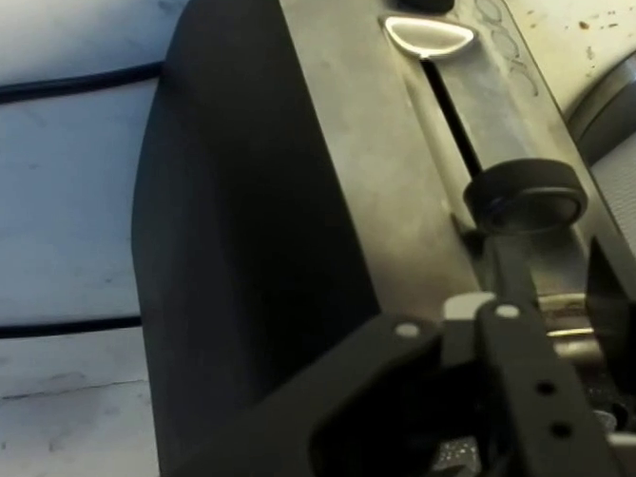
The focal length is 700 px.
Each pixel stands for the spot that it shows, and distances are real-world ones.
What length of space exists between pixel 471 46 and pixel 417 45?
1.9 cm

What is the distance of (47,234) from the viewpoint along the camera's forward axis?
381 mm

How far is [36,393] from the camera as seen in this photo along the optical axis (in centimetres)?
51.6

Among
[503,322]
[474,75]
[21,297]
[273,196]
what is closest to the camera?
[503,322]

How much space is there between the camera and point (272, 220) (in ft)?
0.627

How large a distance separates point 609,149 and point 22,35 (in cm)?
30.0

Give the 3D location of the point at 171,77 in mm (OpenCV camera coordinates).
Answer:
(-54, -61, 274)

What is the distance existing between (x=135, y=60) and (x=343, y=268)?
0.565ft

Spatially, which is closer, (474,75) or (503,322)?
(503,322)

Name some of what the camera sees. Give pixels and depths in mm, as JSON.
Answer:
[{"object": "lever", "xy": [528, 193], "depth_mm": 172}]

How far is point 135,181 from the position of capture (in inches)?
13.67

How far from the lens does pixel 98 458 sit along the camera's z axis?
19.69 inches

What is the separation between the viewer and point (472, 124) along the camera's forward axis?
0.682ft

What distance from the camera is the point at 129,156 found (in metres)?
0.345

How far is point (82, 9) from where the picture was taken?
0.277 metres

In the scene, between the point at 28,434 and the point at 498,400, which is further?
the point at 28,434

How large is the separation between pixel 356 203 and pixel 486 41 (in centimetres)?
9.6

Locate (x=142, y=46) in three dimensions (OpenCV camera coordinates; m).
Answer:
(-0.069, -0.078, 0.295)
